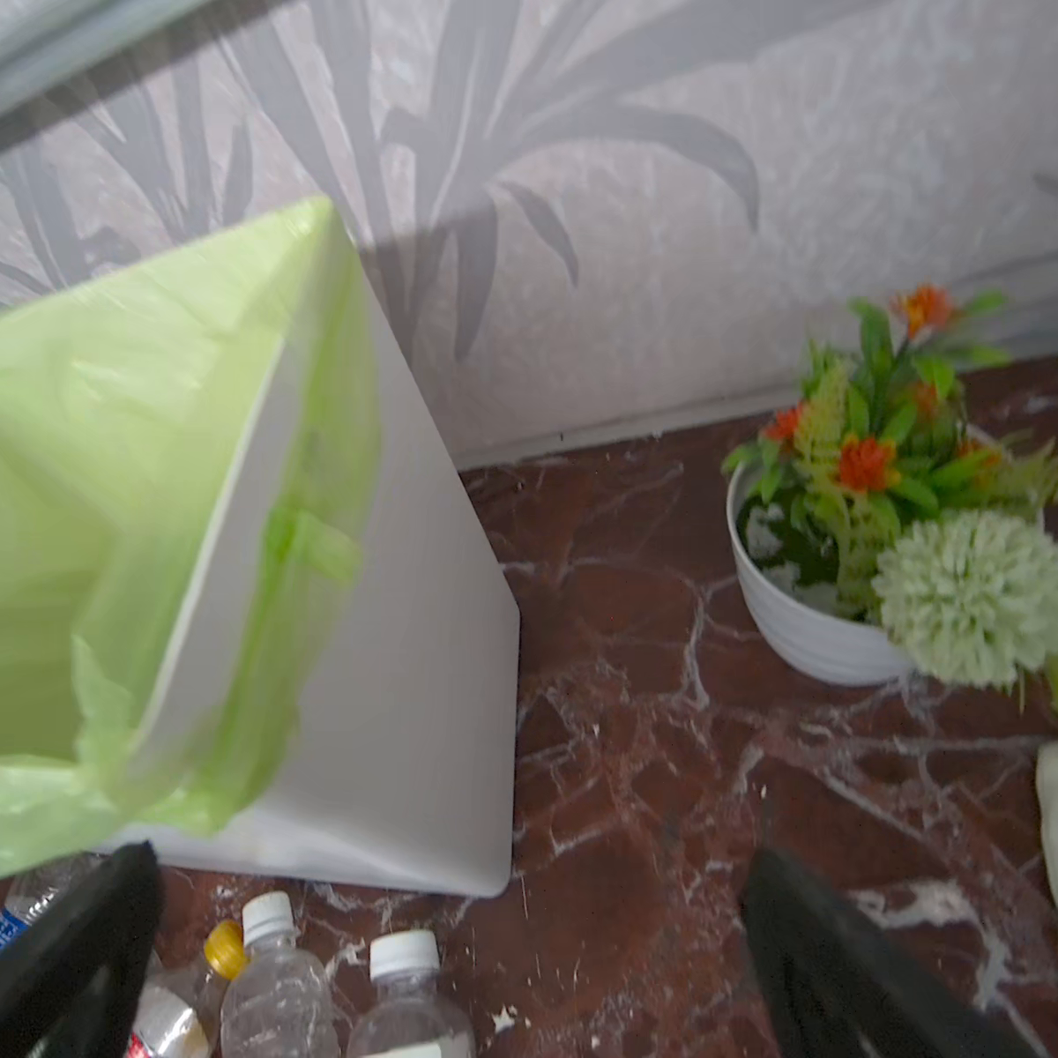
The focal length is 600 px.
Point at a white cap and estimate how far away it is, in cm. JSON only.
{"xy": [404, 953], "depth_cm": 34.1}
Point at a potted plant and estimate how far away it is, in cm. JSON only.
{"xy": [903, 567], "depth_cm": 24.2}
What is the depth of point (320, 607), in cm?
17.7
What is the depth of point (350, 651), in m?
0.21
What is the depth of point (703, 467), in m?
0.48
